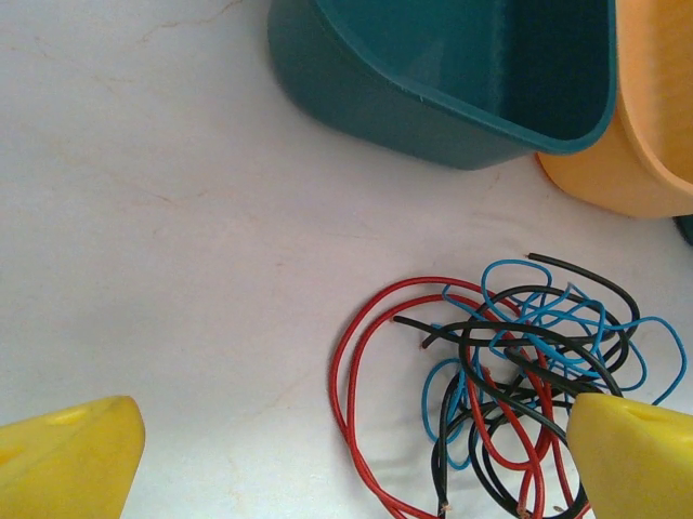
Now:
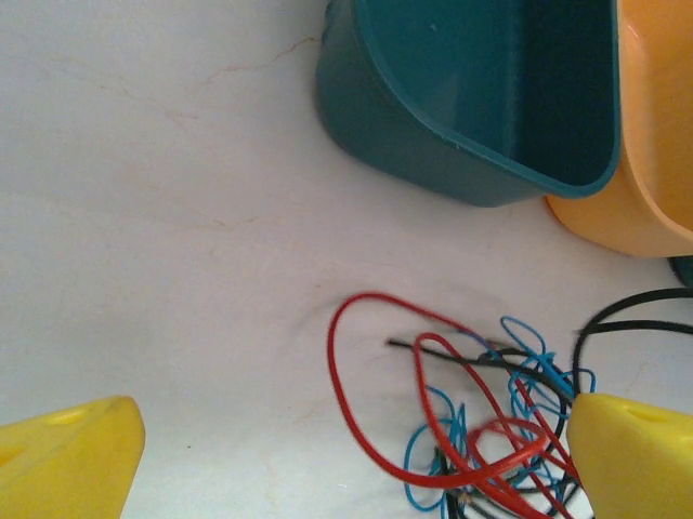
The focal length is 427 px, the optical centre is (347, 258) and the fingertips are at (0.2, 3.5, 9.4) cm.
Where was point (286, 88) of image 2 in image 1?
[236, 45]
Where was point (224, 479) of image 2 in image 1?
[194, 476]
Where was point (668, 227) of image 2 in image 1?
[672, 184]
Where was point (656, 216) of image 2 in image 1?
[658, 172]
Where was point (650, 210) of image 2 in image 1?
[651, 165]
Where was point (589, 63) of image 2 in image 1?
[582, 2]
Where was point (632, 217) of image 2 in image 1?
[632, 174]
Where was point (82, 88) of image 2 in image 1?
out of view
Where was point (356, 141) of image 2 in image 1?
[319, 103]
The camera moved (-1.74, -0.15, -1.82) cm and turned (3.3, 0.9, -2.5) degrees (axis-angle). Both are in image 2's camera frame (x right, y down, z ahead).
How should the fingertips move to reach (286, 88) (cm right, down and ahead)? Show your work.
In image 1: (236, 45)
Lens distortion: small
Without the rotation = (236, 45) rotated by (-3.3, -0.9, 2.5) degrees = (241, 69)
Shift in x = 241 - 286 = -45 px
Pixels from centre = 241 - 347 = -106 px
Depth = (focal length · move right - pixels from centre · move ahead) / shift = (427 · (-1.74) - (-106) · (-1.82)) / (-45) = (-742.98 - 192.92) / (-45) = -935.9 / (-45) = 20.8 cm
Right of the camera = (x - centre x) · depth / focal length = (286 - 347) · 20.8 / 427 = -3.0 cm
Down from the camera = (y - centre y) · depth / focal length = (88 - 258) · 20.8 / 427 = -8.3 cm
From the fingertips = (right, down, depth) - fingertips = (-3.0, -8.3, 20.8) - (0.2, 3.5, 9.4) = (-3.2, -11.8, 11.4) cm
Between the fingers? no
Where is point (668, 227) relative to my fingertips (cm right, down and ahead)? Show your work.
In image 1: (672, 184)
Lens distortion: small
Without the rotation = (672, 184) rotated by (-3.3, -0.9, 2.5) degrees = (662, 224)
Shift in x = 662 - 668 = -6 px, too small to triangulate
Depth by eye ≈ 23.4 cm
Right of the camera ≈ 17.9 cm
Down from the camera ≈ -1.7 cm
From the fingertips = (right, down, depth) - fingertips = (17.9, -1.7, 23.4) - (0.2, 3.5, 9.4) = (17.7, -5.2, 14.0) cm
Between the fingers? no
